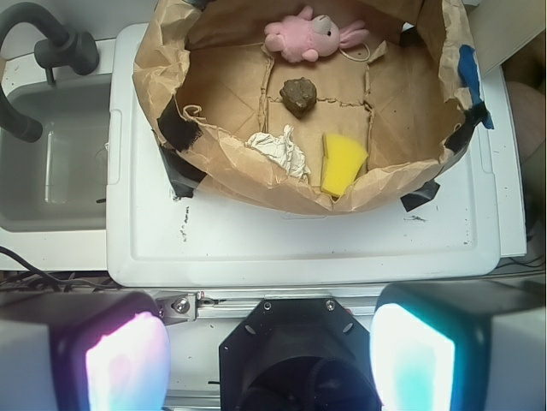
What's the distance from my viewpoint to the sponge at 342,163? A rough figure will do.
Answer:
I'd say 10 in.
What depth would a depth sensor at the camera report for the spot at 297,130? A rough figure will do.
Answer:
Around 11 in.
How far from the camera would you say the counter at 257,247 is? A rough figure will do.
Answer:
11 in or so.
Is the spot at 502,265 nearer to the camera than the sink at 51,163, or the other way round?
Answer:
Closer: the spot at 502,265
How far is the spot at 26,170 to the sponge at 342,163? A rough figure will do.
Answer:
That's roughly 16 in.
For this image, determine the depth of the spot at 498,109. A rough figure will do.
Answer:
The camera is 12 in from the spot at 498,109.
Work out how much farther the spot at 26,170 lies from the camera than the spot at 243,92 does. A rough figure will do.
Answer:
Around 2 in, I think.
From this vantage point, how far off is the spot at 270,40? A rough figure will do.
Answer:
Approximately 10 in.
